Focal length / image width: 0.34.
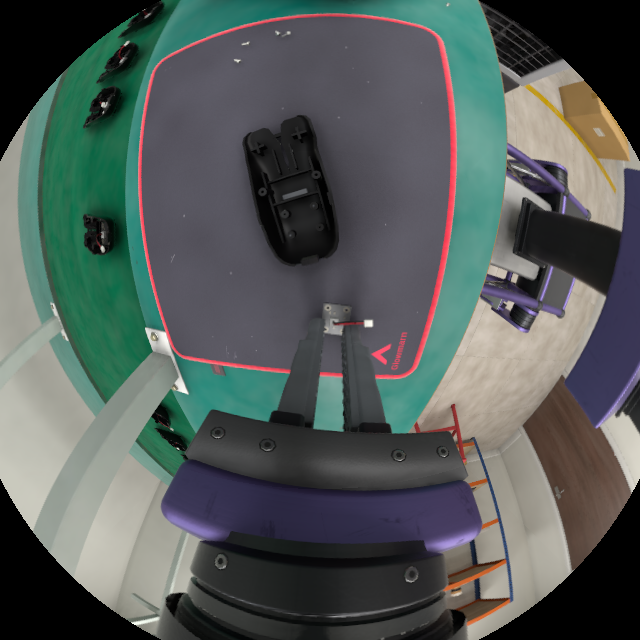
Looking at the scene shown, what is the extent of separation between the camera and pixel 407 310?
158 mm

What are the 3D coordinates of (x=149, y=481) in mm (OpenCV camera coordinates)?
(-1521, 1441, 1089)

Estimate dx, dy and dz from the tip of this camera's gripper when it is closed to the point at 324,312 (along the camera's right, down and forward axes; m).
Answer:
(-0.007, -0.013, -0.005)

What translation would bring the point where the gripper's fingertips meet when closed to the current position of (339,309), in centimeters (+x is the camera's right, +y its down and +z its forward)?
(0.4, -1.5, -0.7)

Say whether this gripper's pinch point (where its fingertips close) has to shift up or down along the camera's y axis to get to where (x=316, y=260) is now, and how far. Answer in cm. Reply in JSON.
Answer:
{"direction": "up", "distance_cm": 4.2}

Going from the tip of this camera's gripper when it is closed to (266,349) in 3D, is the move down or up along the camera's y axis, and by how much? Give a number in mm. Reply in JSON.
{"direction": "down", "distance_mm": 19}

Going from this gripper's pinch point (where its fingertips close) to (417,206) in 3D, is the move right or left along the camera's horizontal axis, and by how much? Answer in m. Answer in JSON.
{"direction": "right", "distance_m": 0.055}

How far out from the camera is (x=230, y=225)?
0.136 meters

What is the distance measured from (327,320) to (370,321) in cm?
4.0

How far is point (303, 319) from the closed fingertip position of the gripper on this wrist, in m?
0.025

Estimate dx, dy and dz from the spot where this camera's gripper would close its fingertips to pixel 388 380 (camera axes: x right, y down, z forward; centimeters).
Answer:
(5.7, 5.2, 3.0)

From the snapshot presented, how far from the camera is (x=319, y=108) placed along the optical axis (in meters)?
0.092

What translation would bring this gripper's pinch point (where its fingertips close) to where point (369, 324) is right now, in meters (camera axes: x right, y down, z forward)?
(0.022, -0.005, -0.030)

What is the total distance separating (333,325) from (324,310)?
13mm

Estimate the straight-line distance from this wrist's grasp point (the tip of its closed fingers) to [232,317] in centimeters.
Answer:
8.6

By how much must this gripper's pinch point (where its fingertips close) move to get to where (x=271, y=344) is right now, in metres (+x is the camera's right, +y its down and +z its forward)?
(-0.053, 0.014, 0.016)

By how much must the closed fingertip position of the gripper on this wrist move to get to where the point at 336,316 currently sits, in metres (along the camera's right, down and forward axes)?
(0.002, -0.010, -0.004)

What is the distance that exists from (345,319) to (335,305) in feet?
0.046

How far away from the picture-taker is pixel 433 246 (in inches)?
5.19

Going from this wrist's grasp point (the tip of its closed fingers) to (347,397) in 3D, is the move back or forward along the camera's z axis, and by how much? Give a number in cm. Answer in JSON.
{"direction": "back", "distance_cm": 7.4}
